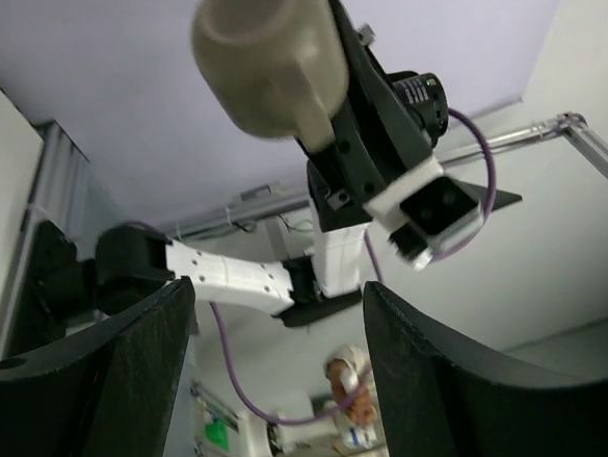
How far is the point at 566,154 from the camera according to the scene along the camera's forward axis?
117.4cm

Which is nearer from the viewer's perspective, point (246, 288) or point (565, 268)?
point (246, 288)

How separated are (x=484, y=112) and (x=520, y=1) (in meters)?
0.231

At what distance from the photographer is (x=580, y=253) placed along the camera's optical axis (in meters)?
1.715

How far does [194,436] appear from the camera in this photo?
0.802 meters

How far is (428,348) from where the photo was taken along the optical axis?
0.276ft

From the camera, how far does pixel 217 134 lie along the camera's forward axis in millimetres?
715

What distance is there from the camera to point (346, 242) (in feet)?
1.571

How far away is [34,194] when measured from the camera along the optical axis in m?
0.516

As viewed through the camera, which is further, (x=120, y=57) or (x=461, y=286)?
(x=461, y=286)

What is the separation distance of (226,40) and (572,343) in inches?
112.42

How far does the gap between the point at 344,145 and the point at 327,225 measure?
0.592 ft

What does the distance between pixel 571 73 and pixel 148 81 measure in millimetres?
877

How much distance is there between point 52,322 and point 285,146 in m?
0.486

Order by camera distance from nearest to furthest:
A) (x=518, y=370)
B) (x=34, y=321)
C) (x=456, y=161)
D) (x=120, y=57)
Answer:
1. (x=518, y=370)
2. (x=34, y=321)
3. (x=120, y=57)
4. (x=456, y=161)

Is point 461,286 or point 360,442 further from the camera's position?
point 461,286

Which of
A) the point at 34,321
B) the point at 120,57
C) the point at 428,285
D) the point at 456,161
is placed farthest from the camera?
the point at 428,285

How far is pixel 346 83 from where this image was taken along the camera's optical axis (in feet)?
0.728

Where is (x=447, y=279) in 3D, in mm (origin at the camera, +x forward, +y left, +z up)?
(1602, -561, -200)

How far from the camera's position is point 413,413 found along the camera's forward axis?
8.8 cm

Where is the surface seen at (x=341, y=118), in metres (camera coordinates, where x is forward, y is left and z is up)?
(0.240, -0.022, 0.064)

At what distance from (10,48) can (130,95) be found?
155mm

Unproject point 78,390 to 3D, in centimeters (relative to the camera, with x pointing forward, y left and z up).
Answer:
(7.1, 4.1, -2.9)
